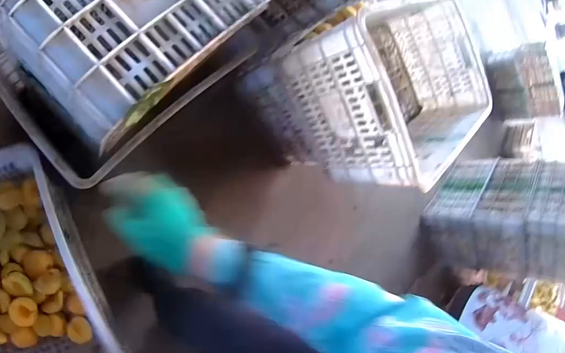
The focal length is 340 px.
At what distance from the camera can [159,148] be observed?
108.7cm

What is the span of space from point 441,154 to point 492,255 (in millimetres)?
873

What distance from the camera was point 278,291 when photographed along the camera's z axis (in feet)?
1.021

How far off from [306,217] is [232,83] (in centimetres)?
52.9

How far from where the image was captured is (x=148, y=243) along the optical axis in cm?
31.5

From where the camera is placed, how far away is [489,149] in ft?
6.964

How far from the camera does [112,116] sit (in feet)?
1.179

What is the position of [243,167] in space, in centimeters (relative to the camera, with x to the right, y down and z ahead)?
(-12.8, -2.8, 109.3)

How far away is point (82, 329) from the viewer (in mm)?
639

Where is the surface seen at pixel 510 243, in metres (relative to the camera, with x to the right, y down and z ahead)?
(0.962, 0.254, 1.143)

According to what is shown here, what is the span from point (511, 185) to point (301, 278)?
1.482 m

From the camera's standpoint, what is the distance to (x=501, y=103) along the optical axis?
2.172 metres

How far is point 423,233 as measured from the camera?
1.549 meters

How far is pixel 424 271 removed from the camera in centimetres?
163.4

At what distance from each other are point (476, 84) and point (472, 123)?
0.167 metres

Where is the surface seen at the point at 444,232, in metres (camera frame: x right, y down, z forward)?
(0.815, 0.262, 1.516)
